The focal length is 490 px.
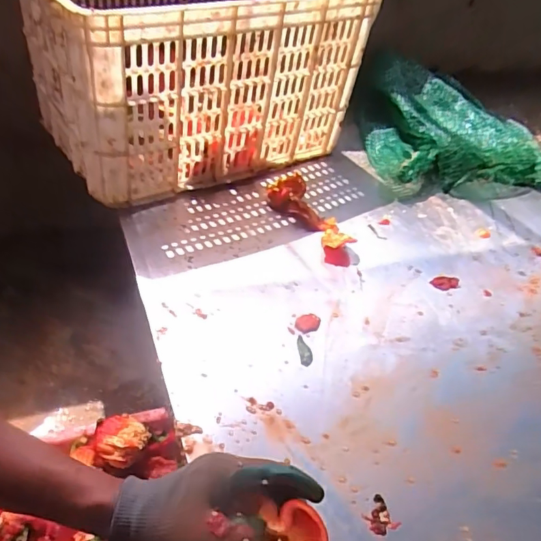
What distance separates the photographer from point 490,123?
104.1 cm

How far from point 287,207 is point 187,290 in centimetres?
26.7

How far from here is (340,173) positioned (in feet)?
3.193

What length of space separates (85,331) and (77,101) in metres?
0.537

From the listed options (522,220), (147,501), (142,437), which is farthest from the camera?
(522,220)

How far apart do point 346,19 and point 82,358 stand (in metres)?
0.811

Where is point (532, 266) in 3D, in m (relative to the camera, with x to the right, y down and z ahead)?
(0.416, -0.003, 0.839)

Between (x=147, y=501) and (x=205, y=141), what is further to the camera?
(x=205, y=141)

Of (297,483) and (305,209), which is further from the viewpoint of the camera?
(305,209)

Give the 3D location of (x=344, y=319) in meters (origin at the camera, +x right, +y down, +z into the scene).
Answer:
(0.100, 0.069, 0.686)

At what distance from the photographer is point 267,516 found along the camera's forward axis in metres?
0.392

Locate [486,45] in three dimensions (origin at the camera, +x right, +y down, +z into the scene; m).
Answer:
(0.551, -0.577, 1.392)

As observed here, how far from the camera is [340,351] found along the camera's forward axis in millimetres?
640

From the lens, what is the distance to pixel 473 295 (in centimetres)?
76.1

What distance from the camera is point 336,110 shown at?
0.949 metres

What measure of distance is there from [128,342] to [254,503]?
71.7 centimetres

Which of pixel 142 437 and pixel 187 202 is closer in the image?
pixel 142 437

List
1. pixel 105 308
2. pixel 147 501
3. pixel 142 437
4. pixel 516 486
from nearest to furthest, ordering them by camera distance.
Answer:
pixel 147 501
pixel 516 486
pixel 142 437
pixel 105 308

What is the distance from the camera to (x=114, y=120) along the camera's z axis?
69.3 cm

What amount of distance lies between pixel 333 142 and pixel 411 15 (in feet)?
1.486

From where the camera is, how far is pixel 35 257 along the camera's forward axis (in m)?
1.203

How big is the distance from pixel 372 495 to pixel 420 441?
0.097m

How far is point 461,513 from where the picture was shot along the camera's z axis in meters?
0.498
